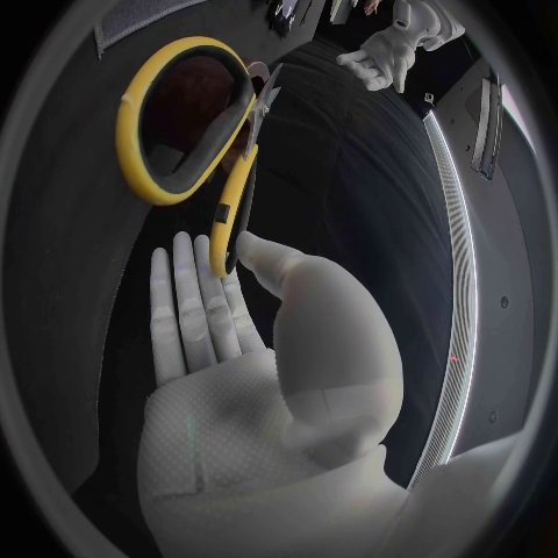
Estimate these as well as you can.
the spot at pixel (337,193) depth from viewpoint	68.1 centimetres
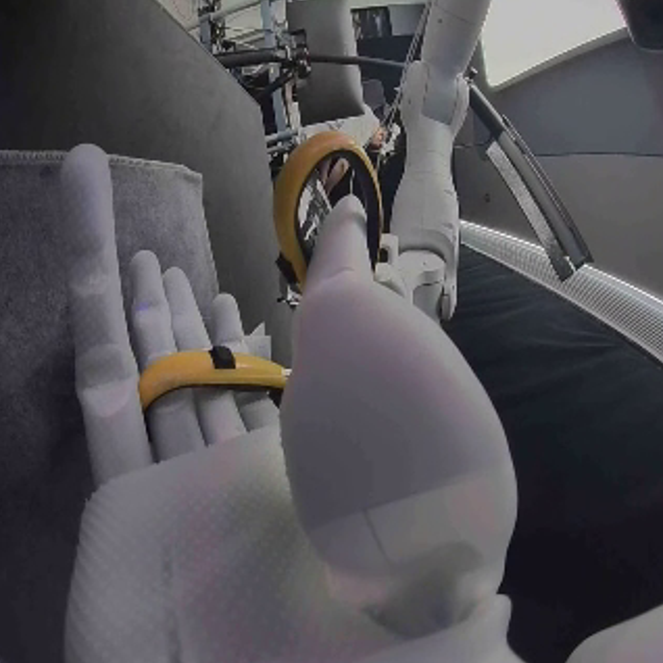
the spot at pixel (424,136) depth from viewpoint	42.5 centimetres
